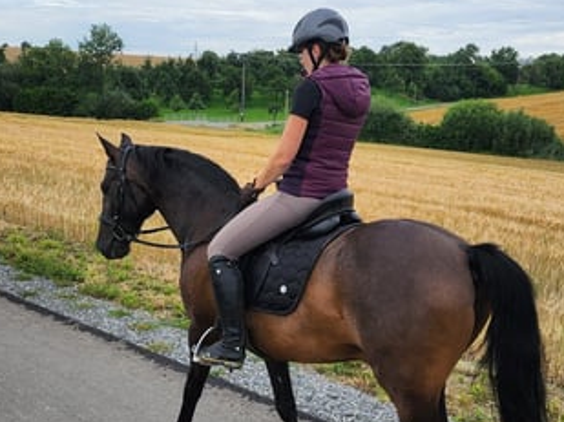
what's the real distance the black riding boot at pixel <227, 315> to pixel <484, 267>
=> Approximately 1.15 m
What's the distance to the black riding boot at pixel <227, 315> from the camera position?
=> Approximately 3.98 m
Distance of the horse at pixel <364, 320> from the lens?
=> Approximately 3.61 m
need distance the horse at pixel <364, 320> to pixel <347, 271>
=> Approximately 0.22 m
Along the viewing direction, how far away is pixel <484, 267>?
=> Approximately 3.51 m
